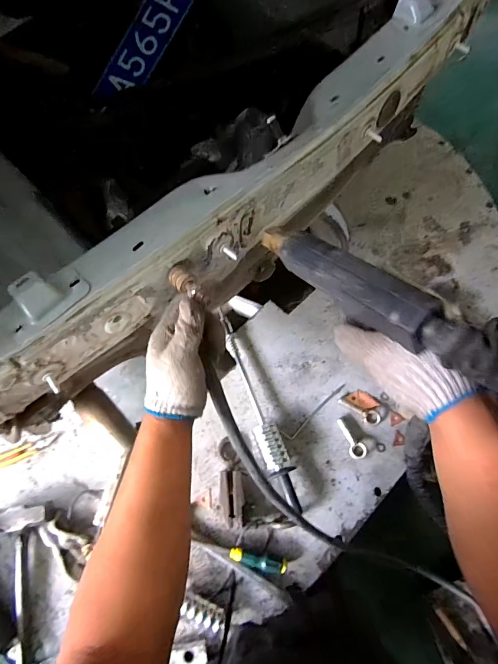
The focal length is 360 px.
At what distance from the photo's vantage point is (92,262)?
1.269 feet

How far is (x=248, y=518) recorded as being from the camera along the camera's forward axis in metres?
0.82

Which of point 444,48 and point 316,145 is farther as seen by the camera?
point 444,48

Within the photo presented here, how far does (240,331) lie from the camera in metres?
1.01

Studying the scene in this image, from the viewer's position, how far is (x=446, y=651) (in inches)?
41.50

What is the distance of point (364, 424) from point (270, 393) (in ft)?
0.83

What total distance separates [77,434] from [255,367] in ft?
1.64

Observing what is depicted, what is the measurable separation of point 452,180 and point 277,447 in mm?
1050

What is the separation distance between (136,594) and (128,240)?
0.35 metres

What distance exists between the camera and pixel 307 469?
88.3cm

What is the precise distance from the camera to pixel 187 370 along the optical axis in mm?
375

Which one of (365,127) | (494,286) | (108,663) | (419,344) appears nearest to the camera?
(419,344)

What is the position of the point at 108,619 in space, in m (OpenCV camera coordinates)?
(-0.122, 0.250, 0.309)

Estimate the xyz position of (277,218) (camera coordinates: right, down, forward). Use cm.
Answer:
(3.8, -15.2, 47.6)

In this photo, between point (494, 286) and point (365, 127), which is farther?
point (494, 286)

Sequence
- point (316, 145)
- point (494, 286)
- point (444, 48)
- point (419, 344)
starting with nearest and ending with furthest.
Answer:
point (419, 344) → point (316, 145) → point (444, 48) → point (494, 286)

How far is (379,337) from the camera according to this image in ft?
1.00

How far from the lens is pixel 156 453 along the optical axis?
14.83 inches

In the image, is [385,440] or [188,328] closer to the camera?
[188,328]

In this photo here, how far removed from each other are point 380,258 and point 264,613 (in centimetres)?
96.6

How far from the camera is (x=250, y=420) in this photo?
36.13 inches

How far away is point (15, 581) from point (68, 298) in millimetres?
809

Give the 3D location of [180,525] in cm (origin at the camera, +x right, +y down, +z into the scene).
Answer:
(-7.3, 20.5, 37.6)
